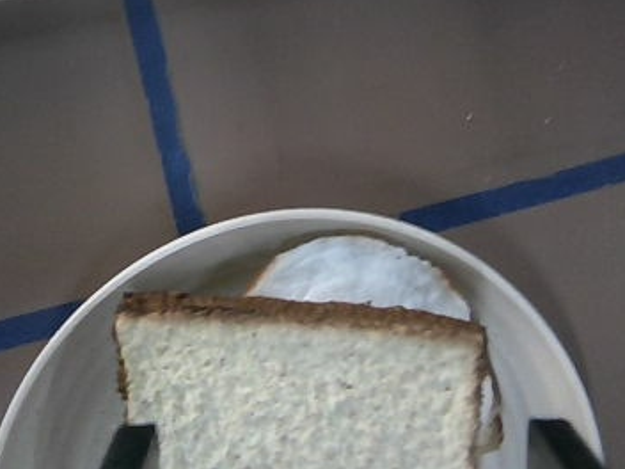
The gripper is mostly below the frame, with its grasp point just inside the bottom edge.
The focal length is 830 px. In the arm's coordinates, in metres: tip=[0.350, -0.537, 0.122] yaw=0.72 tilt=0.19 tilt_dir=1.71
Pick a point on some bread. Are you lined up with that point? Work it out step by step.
Bread: pixel (316, 425)
Going straight down, the gripper lands at: (292, 373)
Gap right in the image ≈ 0.006 m
Gap up in the image ≈ -0.016 m
Image right, in the arm's axes = (cos(yaw), sin(yaw)) = (cos(0.72), sin(0.72)) = (0.752, 0.659)
Image up, in the arm's axes = (-sin(yaw), cos(yaw)) = (-0.659, 0.752)
Move = gap right × image right + gap up × image up = 0.006 × (0.752, 0.659) + (-0.016) × (-0.659, 0.752) = (0.015, -0.008) m
New position = tip + move = (0.350, -0.537) + (0.015, -0.008) = (0.365, -0.545) m
Distance to move = √(0.015² + (-0.008)²) = 0.017 m
Lined up (within 0.02 m)? 0.017 < 0.02, so yes
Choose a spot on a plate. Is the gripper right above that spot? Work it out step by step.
Plate: pixel (64, 416)
Going straight down, the gripper lands at: (292, 373)
Gap right in the image ≈ -0.070 m
Gap up in the image ≈ -0.016 m
Image right, in the arm's axes = (cos(yaw), sin(yaw)) = (cos(0.72), sin(0.72)) = (0.752, 0.659)
Image up, in the arm's axes = (-sin(yaw), cos(yaw)) = (-0.659, 0.752)
Move = gap right × image right + gap up × image up = -0.070 × (0.752, 0.659) + (-0.016) × (-0.659, 0.752) = (-0.042, -0.058) m
New position = tip + move = (0.350, -0.537) + (-0.042, -0.058) = (0.308, -0.595) m
Distance to move = √((-0.042)² + (-0.058)²) = 0.072 m
Lined up (within 0.02 m)? 0.072 ≥ 0.02, so no
